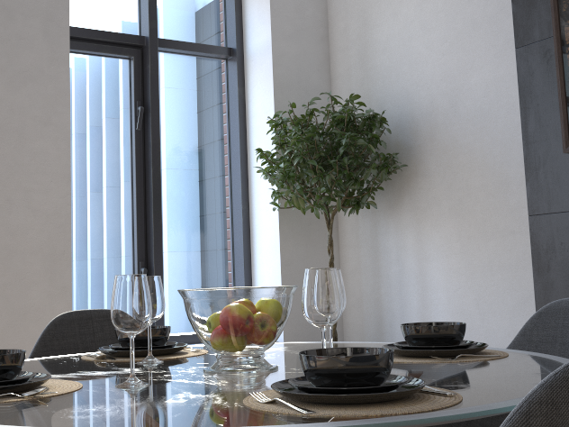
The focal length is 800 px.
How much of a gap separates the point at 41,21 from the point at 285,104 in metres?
1.57

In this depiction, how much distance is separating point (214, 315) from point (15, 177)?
262cm

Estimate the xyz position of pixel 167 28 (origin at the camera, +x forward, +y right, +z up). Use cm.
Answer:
(508, -75, 119)

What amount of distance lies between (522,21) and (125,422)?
9.47 ft

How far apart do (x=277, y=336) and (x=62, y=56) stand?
290 cm

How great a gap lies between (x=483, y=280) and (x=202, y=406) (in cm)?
302

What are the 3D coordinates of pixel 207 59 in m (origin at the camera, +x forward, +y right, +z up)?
(5.23, -0.51, 1.02)

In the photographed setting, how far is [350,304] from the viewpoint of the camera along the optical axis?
5.00 metres

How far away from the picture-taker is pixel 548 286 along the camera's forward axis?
11.1 ft

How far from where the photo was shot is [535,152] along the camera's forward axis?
11.3ft

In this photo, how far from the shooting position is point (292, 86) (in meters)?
5.01

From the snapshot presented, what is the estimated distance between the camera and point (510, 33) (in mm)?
3960

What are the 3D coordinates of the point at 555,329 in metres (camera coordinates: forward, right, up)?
(2.32, 0.77, -0.33)

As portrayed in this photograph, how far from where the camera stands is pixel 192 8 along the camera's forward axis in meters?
5.20

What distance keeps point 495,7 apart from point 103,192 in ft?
8.00

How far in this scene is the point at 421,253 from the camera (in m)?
4.48

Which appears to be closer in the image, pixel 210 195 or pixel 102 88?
pixel 102 88

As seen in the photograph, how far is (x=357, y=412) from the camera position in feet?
3.94

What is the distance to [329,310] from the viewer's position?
5.26 ft

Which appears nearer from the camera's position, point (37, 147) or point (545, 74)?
point (545, 74)

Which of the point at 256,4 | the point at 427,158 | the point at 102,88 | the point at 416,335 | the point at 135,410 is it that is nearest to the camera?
the point at 135,410

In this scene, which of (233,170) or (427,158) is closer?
(427,158)

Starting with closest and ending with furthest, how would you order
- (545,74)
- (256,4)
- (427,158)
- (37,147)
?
(545,74), (37,147), (427,158), (256,4)
